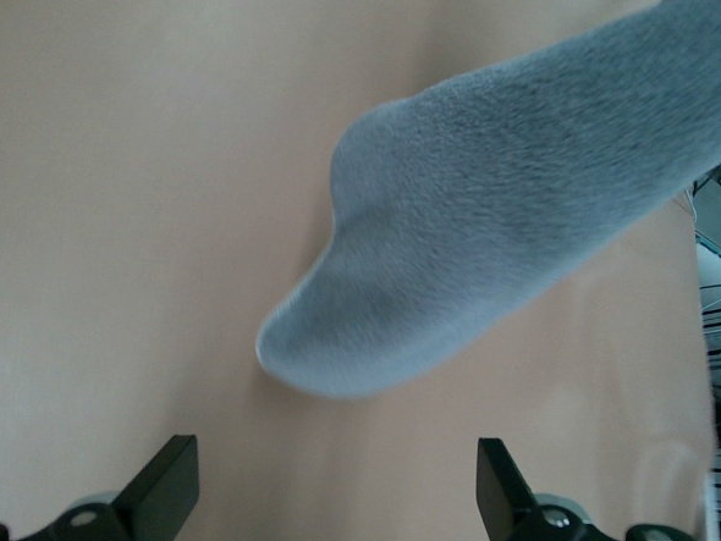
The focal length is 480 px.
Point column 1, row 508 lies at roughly 31.6 centimetres from the camera.
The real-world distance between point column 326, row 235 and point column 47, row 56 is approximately 28.8 centimetres.
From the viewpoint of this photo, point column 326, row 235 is 49.1 centimetres away.
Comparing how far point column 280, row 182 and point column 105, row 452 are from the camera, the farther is point column 280, row 182.
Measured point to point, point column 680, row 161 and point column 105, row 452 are 39.5 centimetres apart.
